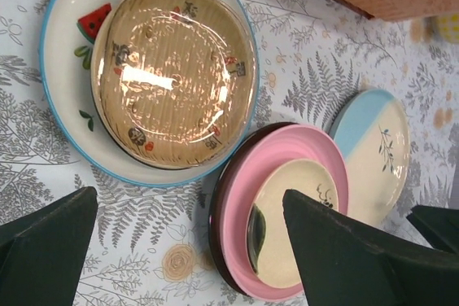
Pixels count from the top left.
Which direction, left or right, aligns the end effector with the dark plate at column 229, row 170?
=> Confirmed: right.
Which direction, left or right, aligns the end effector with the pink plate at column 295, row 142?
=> Confirmed: right.
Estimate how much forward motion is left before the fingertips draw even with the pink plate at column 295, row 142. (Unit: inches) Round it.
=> Something like 6 inches.
